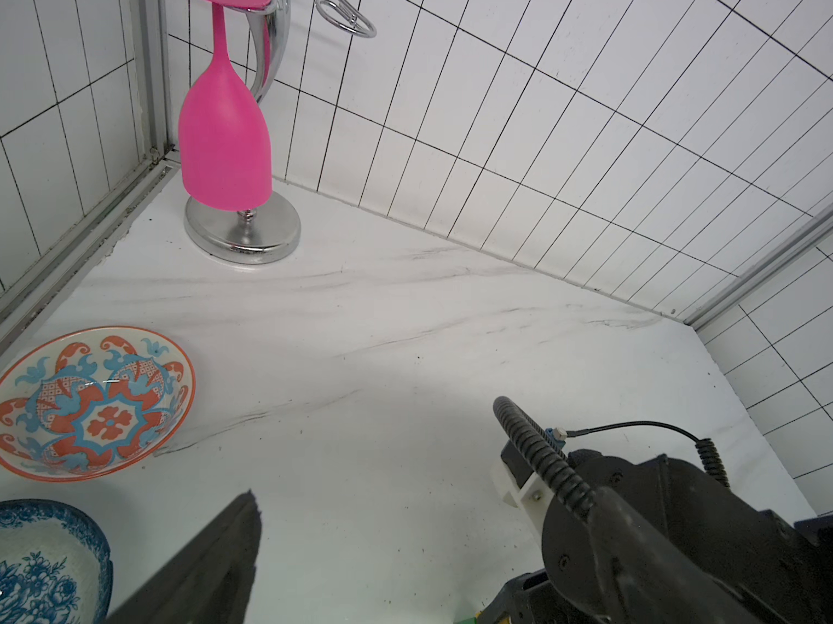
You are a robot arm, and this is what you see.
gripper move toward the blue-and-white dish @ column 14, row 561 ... 0.25 m left, 0.16 m down and 0.08 m forward
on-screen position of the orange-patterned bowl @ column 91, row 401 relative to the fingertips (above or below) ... above
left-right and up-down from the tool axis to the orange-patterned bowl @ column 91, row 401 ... 0.27 m left and 0.12 m down
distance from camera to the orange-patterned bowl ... 0.31 m
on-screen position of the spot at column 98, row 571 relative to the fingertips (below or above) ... below
